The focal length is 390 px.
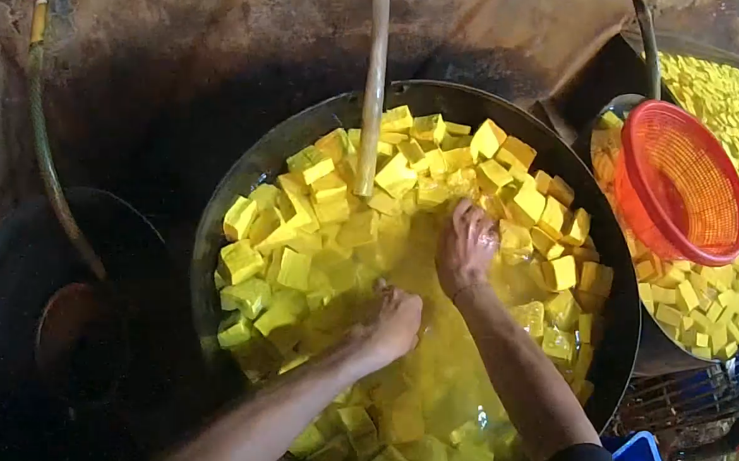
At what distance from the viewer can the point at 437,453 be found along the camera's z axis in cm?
42.1

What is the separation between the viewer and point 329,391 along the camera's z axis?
1.069 ft

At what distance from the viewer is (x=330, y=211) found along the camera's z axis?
1.788ft

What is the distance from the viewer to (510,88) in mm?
1248

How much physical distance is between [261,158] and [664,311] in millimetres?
664

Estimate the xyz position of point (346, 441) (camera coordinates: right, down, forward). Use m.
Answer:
(-0.034, 0.256, 0.424)

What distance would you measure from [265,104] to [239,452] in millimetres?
945

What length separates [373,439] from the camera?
423 millimetres

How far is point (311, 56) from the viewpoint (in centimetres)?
94.3

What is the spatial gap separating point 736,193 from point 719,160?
2.85 inches

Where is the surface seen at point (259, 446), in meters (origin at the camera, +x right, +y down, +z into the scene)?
(-0.094, 0.176, 0.275)

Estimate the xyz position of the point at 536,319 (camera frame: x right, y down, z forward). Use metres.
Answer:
(0.226, 0.124, 0.492)

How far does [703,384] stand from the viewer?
102.0 cm

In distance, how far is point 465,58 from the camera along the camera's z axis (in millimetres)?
1079

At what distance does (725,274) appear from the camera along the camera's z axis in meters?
0.522
